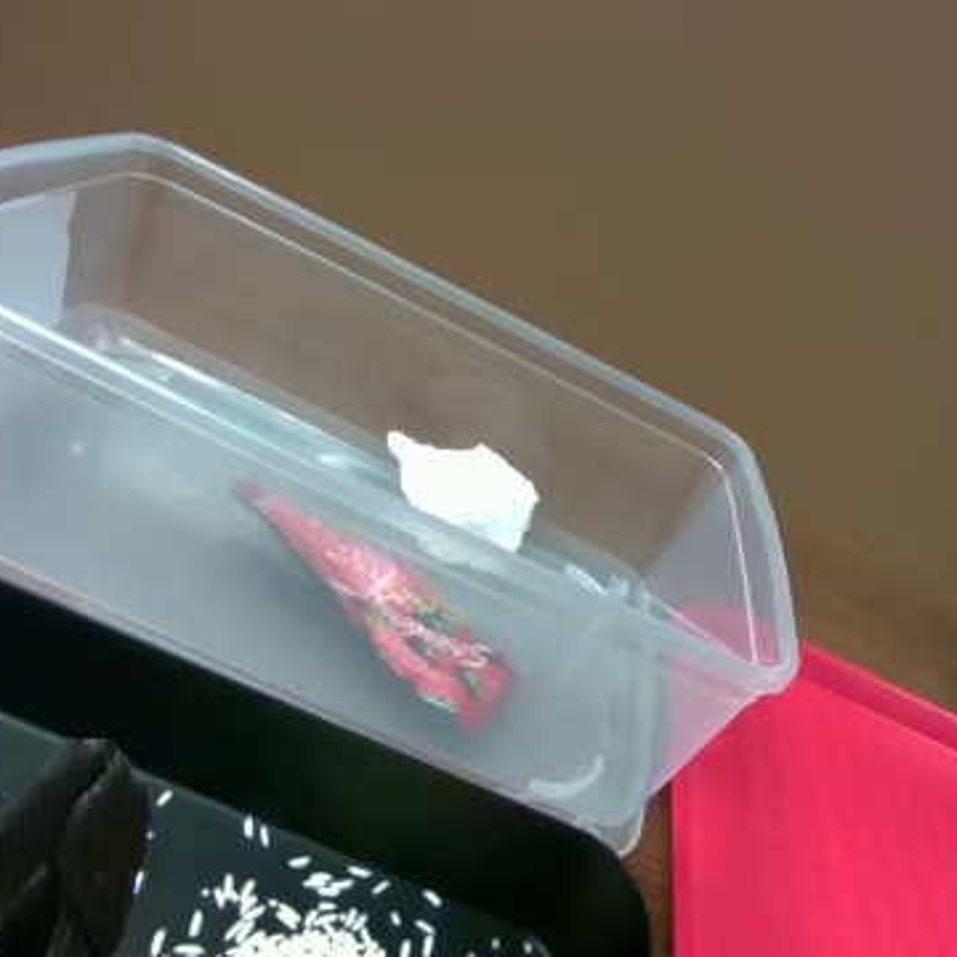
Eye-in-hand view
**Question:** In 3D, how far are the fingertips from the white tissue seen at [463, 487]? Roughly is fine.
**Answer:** Around 286 mm.

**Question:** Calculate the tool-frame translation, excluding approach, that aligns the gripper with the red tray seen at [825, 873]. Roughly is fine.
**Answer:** Right by 109 mm, down by 226 mm.

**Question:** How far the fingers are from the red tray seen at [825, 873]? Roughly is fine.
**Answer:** Around 305 mm.

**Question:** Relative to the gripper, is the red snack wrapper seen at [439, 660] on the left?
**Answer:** Yes.

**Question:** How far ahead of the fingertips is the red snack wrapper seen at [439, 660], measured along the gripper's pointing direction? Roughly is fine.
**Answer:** Around 156 mm.

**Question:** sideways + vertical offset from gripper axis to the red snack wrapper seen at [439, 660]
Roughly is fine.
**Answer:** Left by 38 mm, down by 104 mm.

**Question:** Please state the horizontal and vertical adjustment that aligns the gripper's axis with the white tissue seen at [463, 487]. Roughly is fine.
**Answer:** Left by 41 mm, down by 96 mm.

